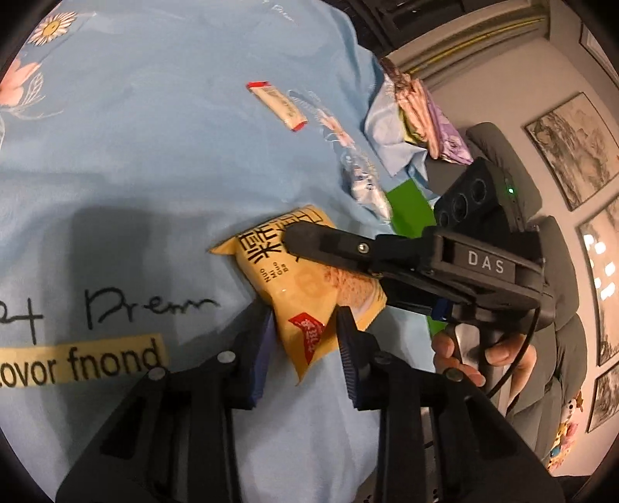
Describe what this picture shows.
A black gripper reaches over a blue cloth toward a yellow packet while a hand holds another black device marked DAS, with a grey sofa and framed pictures in the background.

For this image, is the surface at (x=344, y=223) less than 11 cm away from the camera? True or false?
false

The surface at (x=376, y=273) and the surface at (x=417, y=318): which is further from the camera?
the surface at (x=417, y=318)

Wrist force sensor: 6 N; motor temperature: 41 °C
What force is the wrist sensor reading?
The wrist force sensor reads 6 N.

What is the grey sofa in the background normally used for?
It is normally used for sitting or lounging on.

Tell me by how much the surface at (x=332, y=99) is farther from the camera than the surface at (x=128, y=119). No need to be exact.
roughly 43 cm

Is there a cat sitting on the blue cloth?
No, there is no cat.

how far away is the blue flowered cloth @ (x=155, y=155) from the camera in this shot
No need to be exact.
roughly 11 cm

